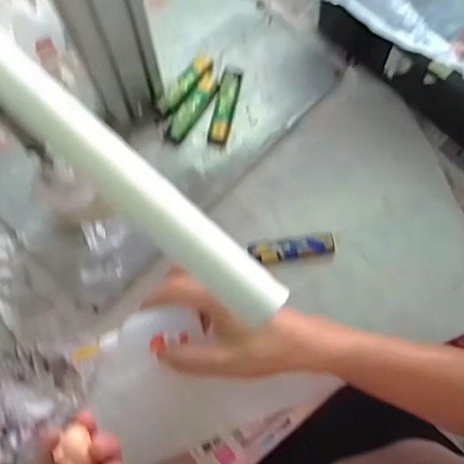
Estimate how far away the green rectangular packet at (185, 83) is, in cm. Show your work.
Edges: (209, 56), (159, 115)
Physical span ~ 8.0 cm
Span in the image = sqrt((209 - 159)**2 + (115 - 56)**2) = 77 px
Focal length ~ 510 px
Depth = focal length * physical span / span in the image = 510 * 8.0 / 77 = 53.0 cm
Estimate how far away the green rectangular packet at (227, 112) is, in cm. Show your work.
Edges: (234, 68), (215, 146)
Physical span ~ 8.2 cm
Span in the image = sqrt((234 - 215)**2 + (146 - 68)**2) = 80 px
Depth = focal length * physical span / span in the image = 510 * 8.2 / 80 = 52.3 cm
